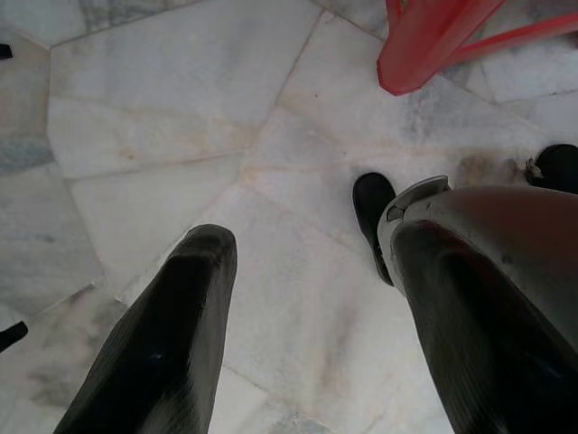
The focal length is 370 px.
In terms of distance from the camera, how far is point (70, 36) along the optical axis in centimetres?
64.5

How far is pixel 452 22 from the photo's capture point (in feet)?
1.140

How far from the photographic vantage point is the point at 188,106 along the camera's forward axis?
0.642m

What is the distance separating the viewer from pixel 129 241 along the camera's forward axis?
0.685 meters

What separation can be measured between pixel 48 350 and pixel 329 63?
0.774m

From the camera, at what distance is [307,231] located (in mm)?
649

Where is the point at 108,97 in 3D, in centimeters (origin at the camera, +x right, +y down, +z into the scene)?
(-32.8, -21.5, 65.4)

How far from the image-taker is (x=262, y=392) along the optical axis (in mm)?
697

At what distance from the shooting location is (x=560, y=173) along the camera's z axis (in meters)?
0.576

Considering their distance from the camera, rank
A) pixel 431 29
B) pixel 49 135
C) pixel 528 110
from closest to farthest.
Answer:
pixel 431 29 → pixel 528 110 → pixel 49 135

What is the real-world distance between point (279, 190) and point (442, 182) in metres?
0.326

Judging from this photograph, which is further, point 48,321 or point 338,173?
point 48,321

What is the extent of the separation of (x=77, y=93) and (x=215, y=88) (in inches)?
10.10

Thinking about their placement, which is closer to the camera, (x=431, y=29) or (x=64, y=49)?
(x=431, y=29)

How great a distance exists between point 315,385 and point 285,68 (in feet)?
1.875

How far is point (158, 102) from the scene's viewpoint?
0.646m

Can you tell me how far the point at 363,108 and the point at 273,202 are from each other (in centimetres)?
22.0

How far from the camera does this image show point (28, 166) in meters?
0.688

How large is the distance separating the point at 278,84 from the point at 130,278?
45.0 cm

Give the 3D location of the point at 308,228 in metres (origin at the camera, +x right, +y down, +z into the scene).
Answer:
(0.029, 0.019, 0.649)

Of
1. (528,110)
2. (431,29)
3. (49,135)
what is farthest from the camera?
(49,135)

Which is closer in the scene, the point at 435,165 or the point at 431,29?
the point at 431,29

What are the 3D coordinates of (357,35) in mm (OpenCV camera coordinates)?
(107, -298, 599)
